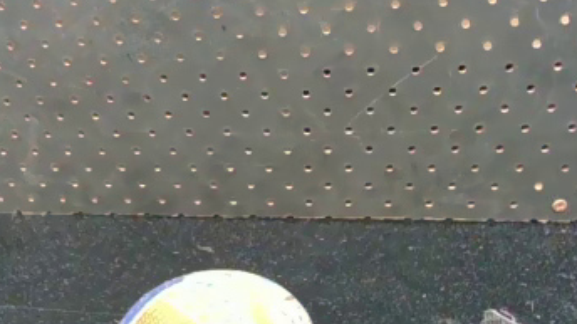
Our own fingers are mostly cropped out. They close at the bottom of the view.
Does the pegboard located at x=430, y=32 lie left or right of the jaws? Right.
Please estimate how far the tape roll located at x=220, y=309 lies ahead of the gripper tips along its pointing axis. About 12.9 centimetres.
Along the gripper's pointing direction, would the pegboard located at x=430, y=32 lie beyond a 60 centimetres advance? No.
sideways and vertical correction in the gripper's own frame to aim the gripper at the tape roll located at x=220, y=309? 0.2 centimetres left; 12.3 centimetres down.
